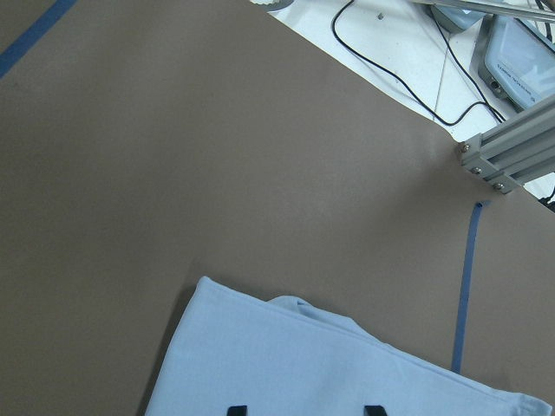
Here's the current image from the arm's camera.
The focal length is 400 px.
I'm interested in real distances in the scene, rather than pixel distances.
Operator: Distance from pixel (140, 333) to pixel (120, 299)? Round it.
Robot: 2 cm
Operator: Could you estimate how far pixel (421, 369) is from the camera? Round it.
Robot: 32 cm
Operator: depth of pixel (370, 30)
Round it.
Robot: 61 cm
